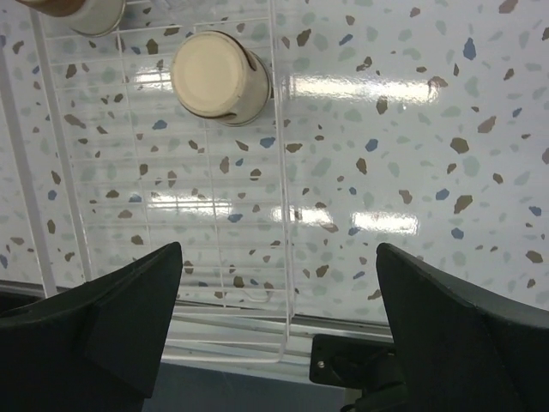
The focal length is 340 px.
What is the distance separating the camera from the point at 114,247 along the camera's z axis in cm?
45.9

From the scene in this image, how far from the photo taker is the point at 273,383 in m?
0.470

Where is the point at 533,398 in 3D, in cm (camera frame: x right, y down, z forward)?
(4.6, 3.4, 6.0)

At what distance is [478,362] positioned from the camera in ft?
0.235

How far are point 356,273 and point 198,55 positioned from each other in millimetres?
302

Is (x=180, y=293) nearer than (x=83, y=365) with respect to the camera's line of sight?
No

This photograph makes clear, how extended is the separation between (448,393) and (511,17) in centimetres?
40.3

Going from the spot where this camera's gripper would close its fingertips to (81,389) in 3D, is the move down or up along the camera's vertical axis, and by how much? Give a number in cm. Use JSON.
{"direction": "down", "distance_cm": 2.3}

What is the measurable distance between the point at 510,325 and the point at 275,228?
1.201 feet

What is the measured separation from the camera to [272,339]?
45.6 centimetres

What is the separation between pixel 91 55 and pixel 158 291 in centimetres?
40.1

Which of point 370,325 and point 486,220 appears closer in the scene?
point 486,220

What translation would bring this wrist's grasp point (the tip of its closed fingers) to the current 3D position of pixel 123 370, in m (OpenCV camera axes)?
(-0.044, 0.028, -0.054)

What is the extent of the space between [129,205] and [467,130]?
0.419 m

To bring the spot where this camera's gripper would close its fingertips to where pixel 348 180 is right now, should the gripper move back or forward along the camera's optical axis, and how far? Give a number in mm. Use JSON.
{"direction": "forward", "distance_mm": 250}

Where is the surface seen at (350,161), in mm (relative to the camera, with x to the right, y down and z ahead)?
(81, -58, 394)

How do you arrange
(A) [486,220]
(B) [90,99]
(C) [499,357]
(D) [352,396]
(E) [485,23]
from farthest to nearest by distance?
(D) [352,396]
(B) [90,99]
(A) [486,220]
(E) [485,23]
(C) [499,357]

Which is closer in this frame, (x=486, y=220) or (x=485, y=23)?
(x=485, y=23)

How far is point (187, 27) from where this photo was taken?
0.383 meters

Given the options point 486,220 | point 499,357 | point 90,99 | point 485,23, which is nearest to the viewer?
point 499,357

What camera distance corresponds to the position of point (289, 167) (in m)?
0.405

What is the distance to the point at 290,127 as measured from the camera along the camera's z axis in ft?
1.293

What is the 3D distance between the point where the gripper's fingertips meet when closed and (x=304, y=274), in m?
0.291

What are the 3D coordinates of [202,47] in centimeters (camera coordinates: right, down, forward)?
(-6.2, -12.7, 26.1)

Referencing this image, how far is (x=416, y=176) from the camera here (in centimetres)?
38.8

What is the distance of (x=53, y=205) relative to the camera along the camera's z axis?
457 mm

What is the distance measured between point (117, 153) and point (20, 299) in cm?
27.6
